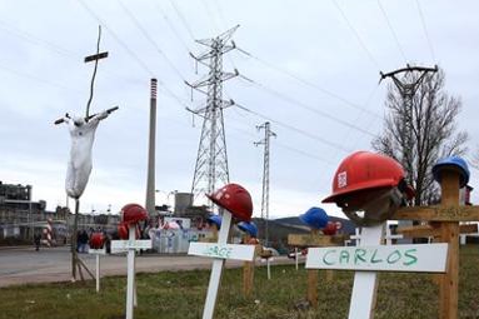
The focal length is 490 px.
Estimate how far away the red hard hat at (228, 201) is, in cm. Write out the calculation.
Opposite edges: (217, 189), (250, 219)
Physical size ≈ 30.8 cm
Apparent size = sqrt((250 - 217)^2 + (219 - 189)^2) = 45 px
Depth = focal length * physical size / apparent size = 490 * 30.8 / 45 = 335.4 cm
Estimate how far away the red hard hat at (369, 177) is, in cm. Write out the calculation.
Opposite edges: (323, 199), (406, 177)
Physical size ≈ 35.1 cm
Apparent size = sqrt((406 - 323)^2 + (199 - 177)^2) = 86 px
Depth = focal length * physical size / apparent size = 490 * 35.1 / 86 = 200.0 cm
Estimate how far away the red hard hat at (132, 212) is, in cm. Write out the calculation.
Opposite edges: (120, 213), (147, 213)
Physical size ≈ 32.0 cm
Apparent size = 147 - 120 = 27 px
Depth = focal length * physical size / apparent size = 490 * 32.0 / 27 = 580.7 cm
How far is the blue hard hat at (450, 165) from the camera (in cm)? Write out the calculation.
Opposite edges: (431, 171), (470, 171)
Physical size ≈ 30.8 cm
Apparent size = 470 - 431 = 39 px
Depth = focal length * physical size / apparent size = 490 * 30.8 / 39 = 387.0 cm
